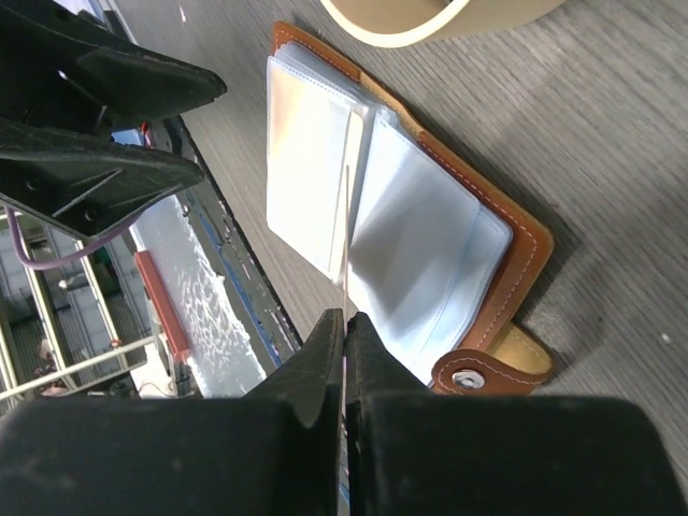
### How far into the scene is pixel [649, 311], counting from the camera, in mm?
114

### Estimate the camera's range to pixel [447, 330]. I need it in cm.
16.3

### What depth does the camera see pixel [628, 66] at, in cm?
10.1

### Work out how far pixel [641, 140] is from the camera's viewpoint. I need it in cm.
10.4

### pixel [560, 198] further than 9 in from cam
No.

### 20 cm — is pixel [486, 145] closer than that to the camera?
Yes.

